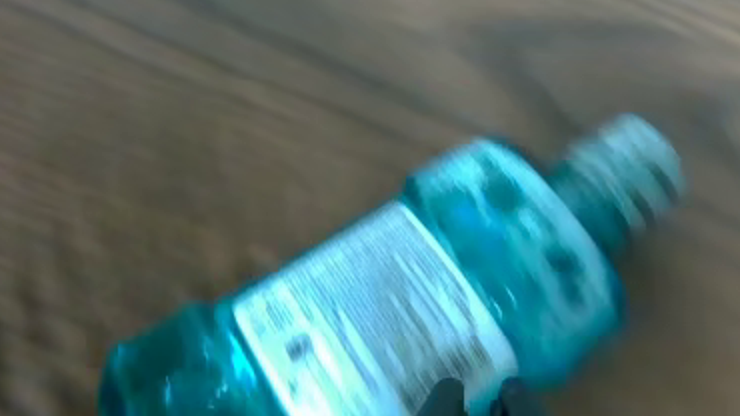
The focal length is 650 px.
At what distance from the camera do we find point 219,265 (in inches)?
8.99

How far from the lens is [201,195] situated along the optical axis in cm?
24.0

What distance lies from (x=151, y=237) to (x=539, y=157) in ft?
0.46

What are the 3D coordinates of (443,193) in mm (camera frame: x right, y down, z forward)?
(22, -4, 192)

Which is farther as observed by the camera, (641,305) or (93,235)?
(93,235)

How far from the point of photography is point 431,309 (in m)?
0.17

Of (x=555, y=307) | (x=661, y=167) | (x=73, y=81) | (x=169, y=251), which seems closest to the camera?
(x=555, y=307)

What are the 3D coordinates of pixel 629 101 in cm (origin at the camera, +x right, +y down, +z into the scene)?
(10.2, -4.2, 24.2)

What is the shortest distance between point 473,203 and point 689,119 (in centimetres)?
11.1

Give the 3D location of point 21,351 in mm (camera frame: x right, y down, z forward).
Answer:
(-107, 44, 222)

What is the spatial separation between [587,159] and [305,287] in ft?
0.32

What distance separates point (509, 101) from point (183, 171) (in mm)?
123

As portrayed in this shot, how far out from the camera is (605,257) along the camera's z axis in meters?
0.19

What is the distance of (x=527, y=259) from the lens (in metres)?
0.18

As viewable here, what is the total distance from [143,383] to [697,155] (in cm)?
19.8

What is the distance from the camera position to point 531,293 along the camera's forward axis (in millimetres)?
176

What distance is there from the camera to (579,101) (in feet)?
0.80

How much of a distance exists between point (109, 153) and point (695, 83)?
22.5 cm

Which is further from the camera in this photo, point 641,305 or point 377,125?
point 377,125

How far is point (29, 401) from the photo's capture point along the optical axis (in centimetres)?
21.5

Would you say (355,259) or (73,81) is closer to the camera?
(355,259)

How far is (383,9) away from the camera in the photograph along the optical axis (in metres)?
0.27

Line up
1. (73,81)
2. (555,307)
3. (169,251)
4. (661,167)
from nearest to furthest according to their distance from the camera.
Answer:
(555,307), (661,167), (169,251), (73,81)
